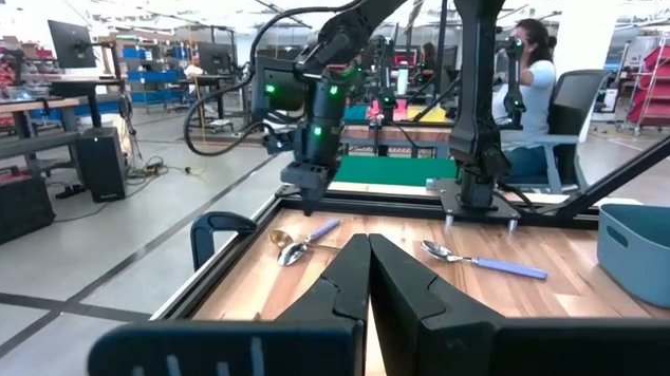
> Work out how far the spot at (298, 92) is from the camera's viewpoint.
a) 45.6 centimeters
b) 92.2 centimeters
a
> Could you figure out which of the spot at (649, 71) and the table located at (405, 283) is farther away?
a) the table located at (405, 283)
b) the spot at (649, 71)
b
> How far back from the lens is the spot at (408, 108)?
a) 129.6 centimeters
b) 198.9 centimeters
b
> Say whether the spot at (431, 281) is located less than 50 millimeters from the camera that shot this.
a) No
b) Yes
a
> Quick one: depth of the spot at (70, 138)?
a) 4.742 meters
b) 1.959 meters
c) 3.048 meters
c
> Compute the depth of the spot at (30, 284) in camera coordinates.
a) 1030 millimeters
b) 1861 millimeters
b
